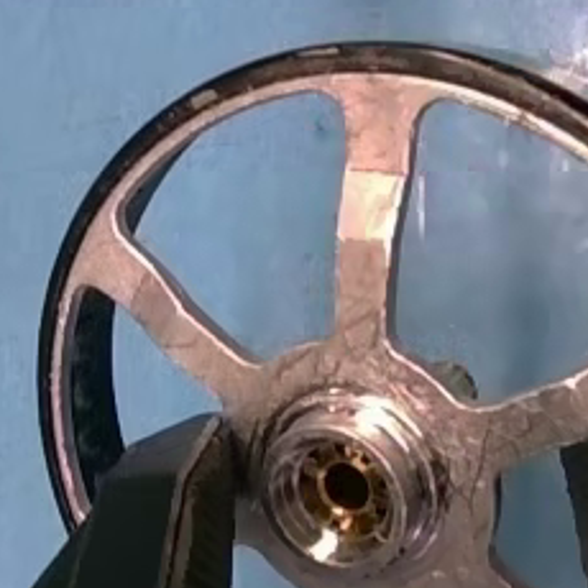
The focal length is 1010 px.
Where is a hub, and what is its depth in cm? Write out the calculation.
Position in the image: (351, 497)
Edge pixels: (348, 394), (348, 566)
Apparent size = 566 - 394 = 172 px
Physical size ≈ 1.7 cm
Distance = focal length * physical size / apparent size = 1010 * 1.7 / 172 = 10.0 cm
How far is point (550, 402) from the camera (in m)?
0.092
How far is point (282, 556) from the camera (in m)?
0.103
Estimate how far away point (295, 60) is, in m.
0.096
